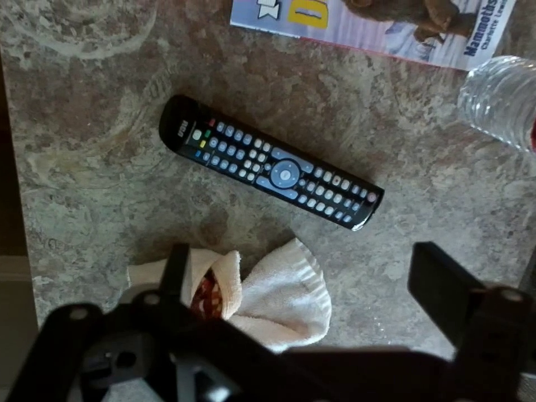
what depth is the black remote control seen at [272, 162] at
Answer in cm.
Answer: Approx. 35.3cm.
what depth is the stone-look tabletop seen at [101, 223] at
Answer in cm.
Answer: Approx. 39.7cm.
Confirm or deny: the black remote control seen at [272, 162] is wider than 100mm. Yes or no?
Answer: No.
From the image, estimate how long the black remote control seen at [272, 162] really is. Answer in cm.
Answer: Approx. 21.4cm.
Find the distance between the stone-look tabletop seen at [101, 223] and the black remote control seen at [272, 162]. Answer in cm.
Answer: Approx. 17.5cm.
